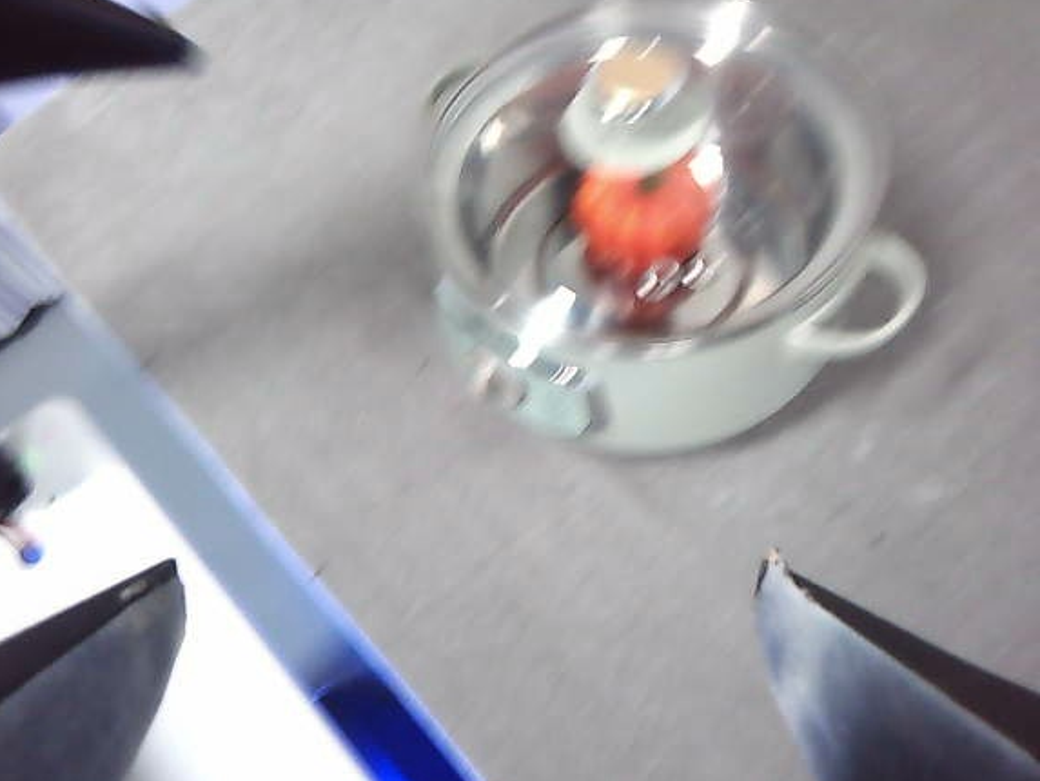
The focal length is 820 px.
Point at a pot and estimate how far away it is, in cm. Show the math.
Pixel: (696, 398)
Edge pixels: (440, 310), (869, 136)
Size in the image = sqrt((869 - 440)**2 + (310 - 136)**2) = 463 px
Physical size ~ 24.0 cm
Distance = focal length * physical size / size in the image = 820 * 24.0 / 463 = 42.5 cm
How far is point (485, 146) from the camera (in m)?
0.506
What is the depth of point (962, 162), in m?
0.559
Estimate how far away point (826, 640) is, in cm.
11.0
